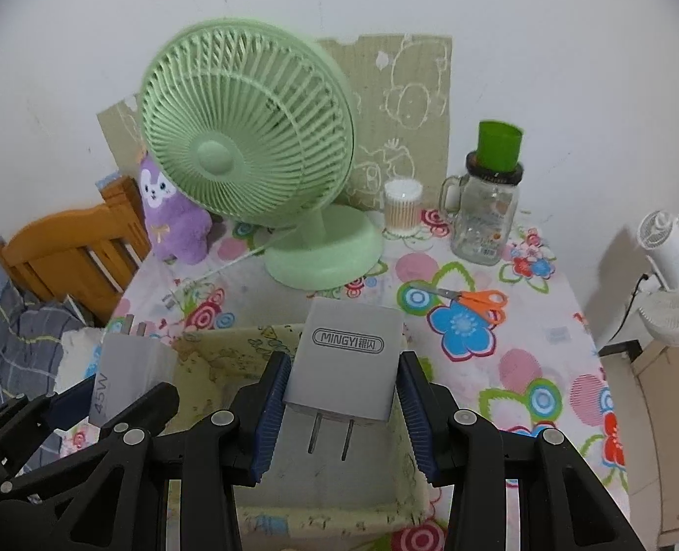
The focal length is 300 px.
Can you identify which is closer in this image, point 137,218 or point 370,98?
point 370,98

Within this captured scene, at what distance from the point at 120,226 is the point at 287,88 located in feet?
1.73

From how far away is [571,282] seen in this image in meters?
0.59

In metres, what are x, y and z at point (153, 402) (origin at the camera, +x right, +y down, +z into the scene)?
(-0.087, 0.059, 0.114)

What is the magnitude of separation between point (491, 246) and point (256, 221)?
28.2 cm

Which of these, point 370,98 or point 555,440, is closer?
point 555,440

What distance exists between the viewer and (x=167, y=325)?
0.38 meters

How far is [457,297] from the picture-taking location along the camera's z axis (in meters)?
0.35

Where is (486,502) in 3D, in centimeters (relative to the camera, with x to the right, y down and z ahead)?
(2.9, 4.5, 4.3)

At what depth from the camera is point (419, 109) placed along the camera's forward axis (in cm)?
37.8

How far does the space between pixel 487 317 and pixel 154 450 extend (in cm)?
34.9

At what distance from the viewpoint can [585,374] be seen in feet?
0.82

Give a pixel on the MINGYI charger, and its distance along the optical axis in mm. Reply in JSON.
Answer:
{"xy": [348, 359], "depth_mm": 108}

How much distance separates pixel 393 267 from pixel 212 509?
1.235ft

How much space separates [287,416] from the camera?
10.61 inches

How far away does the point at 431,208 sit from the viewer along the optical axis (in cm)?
48.4

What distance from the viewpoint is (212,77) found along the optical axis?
169mm

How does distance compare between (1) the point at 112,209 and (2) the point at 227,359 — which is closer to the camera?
(2) the point at 227,359
